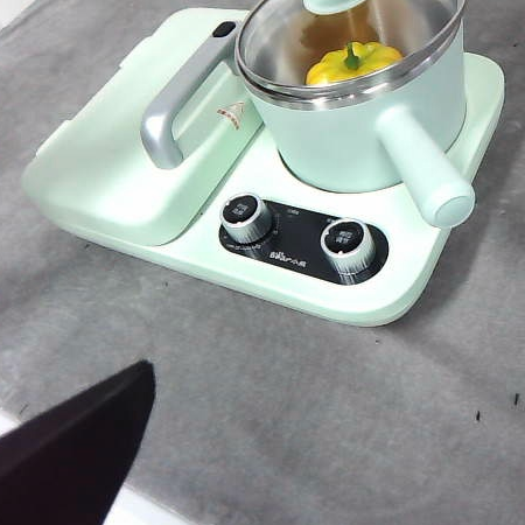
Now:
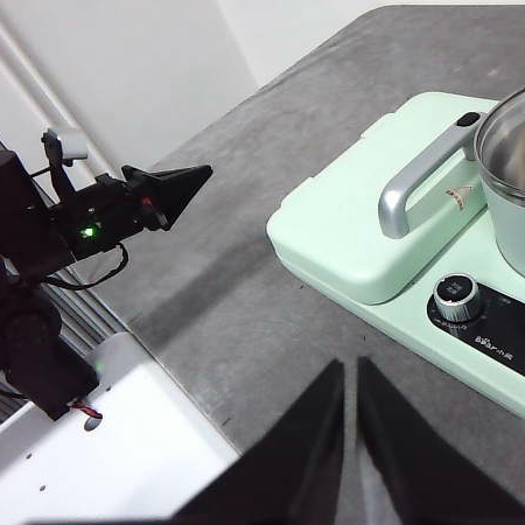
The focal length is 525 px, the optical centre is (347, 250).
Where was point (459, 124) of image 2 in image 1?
[215, 35]
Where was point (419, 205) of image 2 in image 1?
[190, 130]
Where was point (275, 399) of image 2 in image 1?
[77, 371]
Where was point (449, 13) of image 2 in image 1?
out of view
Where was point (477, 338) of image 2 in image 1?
[271, 254]
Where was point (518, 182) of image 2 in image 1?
[285, 90]
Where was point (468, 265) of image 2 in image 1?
[252, 183]
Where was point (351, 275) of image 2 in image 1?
[130, 219]
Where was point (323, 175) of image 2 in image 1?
[82, 115]
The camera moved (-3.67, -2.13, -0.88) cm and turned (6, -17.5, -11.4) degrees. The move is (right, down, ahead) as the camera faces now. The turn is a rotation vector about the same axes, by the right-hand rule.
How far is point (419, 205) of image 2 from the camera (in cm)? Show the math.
In image 1: (190, 130)
Lens distortion: small
Corrected for the turn = (190, 130) rotated by (-6, 17.5, 11.4) degrees = (375, 179)
Parallax in x = 375 − 419 = -44 px
Pixels from centre = 375 − 347 = 28 px
Depth = (focal length × move right − pixels from centre × move ahead) / parallax = (525 × (-3.67) − 28 × (-0.88)) / (-44) = (-1926.75 − (-24.64)) / (-44) = -1902.11 / (-44) = 43.2 cm
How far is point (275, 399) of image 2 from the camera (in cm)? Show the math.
In image 1: (77, 371)
Lens distortion: small
Corrected for the turn = (77, 371) rotated by (-6, 17.5, 11.4) degrees = (231, 378)
Parallax in x = 231 − 275 = -44 px
Pixels from centre = 231 − 347 = -116 px
Depth = (focal length × move right − pixels from centre × move ahead) / parallax = (525 × (-3.67) − (-116) × (-0.88)) / (-44) = (-1926.75 − 102.08) / (-44) = -2028.83 / (-44) = 46.1 cm
